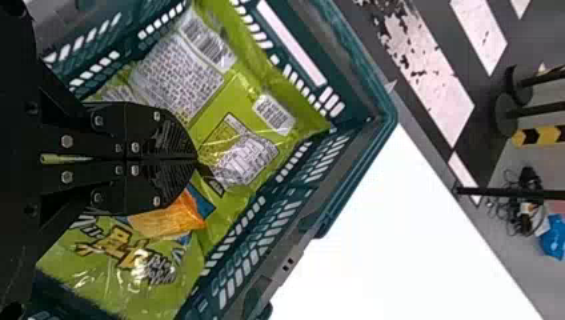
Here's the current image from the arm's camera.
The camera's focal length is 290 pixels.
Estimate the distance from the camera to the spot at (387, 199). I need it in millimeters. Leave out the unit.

448

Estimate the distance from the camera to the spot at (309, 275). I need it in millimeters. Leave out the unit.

375

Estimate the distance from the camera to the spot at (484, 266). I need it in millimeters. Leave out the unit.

566

